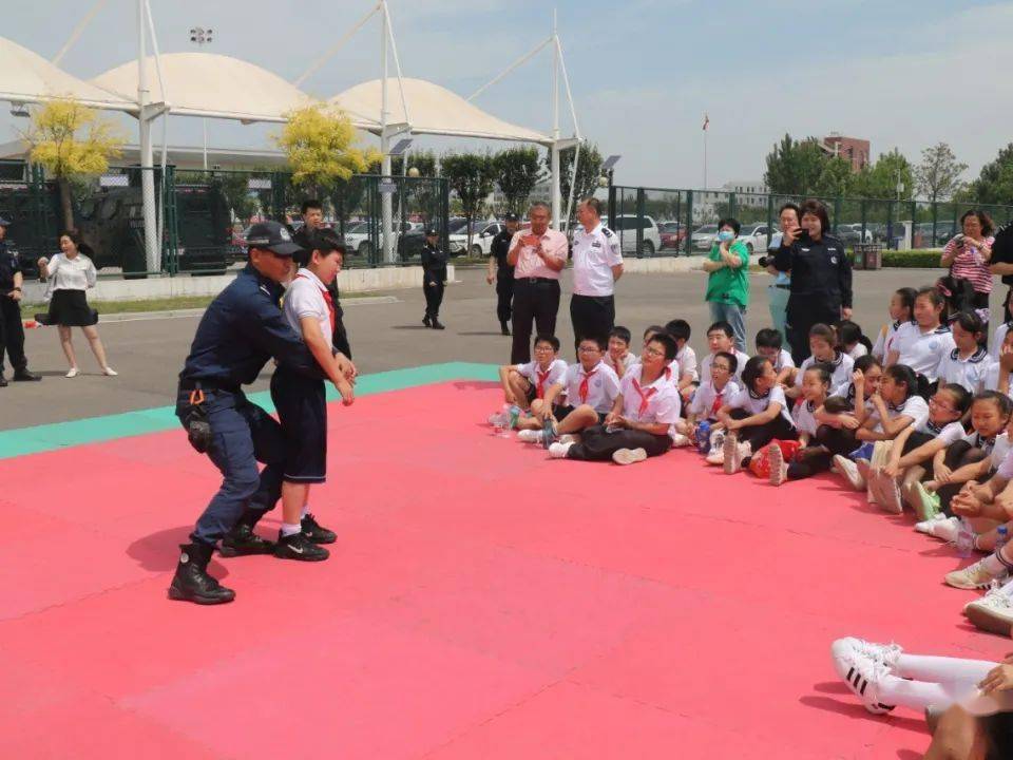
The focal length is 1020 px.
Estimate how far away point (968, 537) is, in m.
5.695
